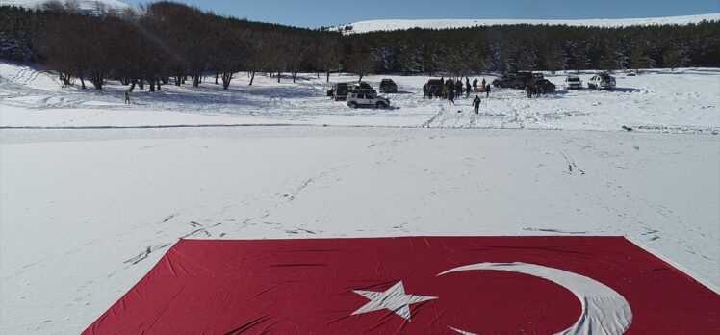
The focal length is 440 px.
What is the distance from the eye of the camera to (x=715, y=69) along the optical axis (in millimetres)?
52000

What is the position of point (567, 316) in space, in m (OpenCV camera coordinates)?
(2.30, 1.65, 4.90)

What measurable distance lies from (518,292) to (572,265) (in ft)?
4.18

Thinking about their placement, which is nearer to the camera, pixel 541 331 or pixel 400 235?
pixel 541 331

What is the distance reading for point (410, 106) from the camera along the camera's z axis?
30.3 m

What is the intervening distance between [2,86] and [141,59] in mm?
10531

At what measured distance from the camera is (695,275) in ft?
19.1

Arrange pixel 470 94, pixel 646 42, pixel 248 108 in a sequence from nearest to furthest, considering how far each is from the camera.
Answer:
pixel 248 108 < pixel 470 94 < pixel 646 42

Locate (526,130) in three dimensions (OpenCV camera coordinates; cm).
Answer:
(741, -165, 1975)

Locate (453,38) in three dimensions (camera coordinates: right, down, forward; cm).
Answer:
(1678, -2298, 7912)

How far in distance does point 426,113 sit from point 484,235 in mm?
19475

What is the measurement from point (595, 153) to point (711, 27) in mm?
72331

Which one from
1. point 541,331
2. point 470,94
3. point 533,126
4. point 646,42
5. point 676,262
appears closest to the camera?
point 541,331

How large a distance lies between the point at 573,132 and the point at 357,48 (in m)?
59.3

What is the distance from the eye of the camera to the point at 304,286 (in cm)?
554

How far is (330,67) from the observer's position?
62.3 meters

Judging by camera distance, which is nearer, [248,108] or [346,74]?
[248,108]

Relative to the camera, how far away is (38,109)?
2538 centimetres

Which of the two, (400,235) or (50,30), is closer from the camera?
(400,235)

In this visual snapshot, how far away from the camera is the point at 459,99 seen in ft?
109

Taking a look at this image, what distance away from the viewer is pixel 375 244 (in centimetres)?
686

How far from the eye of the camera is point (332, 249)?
663cm

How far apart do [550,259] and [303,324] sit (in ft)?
12.2
